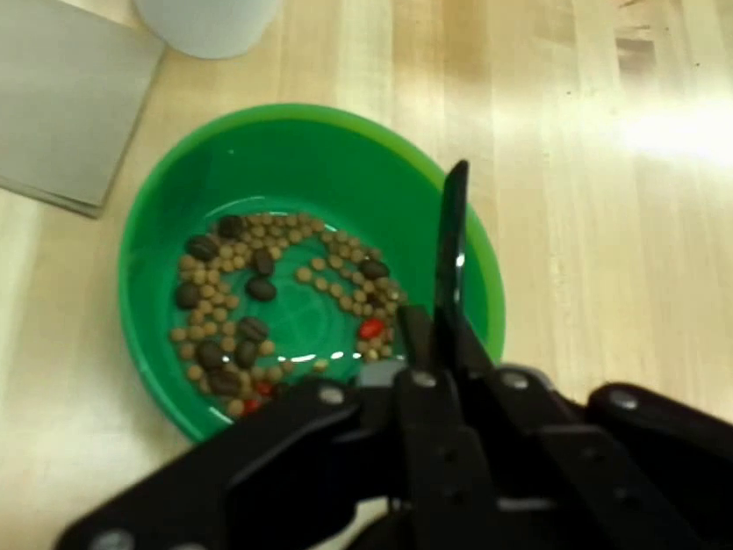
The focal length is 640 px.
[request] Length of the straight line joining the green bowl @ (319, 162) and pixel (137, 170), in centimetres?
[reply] 7.2
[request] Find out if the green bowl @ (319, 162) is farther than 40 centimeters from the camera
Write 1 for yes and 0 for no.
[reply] 0
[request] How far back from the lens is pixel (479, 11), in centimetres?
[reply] 33.6
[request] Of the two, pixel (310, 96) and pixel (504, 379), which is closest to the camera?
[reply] pixel (504, 379)
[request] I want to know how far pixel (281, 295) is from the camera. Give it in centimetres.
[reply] 23.3
